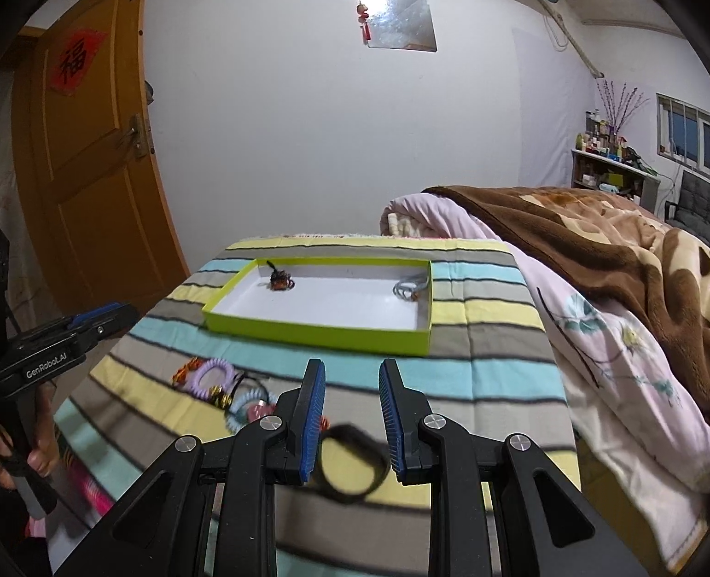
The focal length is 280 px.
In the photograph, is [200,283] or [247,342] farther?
[200,283]

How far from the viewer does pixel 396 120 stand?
50.21 inches

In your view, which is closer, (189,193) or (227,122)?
(227,122)

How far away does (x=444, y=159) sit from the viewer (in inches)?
56.59

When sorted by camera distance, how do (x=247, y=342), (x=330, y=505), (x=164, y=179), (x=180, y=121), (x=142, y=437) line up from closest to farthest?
(x=330, y=505) < (x=142, y=437) < (x=247, y=342) < (x=180, y=121) < (x=164, y=179)

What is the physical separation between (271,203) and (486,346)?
1319mm

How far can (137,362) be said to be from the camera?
29.2cm

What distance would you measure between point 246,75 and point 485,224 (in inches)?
49.08

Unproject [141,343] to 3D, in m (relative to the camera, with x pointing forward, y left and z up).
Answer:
(0.326, 0.316, -0.079)

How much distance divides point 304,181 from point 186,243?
72.3 cm

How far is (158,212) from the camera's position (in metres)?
0.898

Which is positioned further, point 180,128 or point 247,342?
point 180,128

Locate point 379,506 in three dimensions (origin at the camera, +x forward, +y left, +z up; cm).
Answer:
(15.4, -1.8, -15.1)

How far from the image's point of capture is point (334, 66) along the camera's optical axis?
1066 mm

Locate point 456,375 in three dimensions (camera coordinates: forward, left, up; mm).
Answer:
(249, -96, -82)

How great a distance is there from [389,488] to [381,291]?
0.258m

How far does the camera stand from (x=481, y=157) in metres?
1.471

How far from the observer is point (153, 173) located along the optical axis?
814mm

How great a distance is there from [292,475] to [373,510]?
0.457 feet

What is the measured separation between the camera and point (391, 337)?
0.884 ft

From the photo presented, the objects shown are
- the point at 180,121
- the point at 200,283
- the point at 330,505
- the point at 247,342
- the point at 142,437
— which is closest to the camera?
the point at 330,505

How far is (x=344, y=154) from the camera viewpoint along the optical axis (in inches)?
51.69

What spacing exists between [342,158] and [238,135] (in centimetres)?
53.5
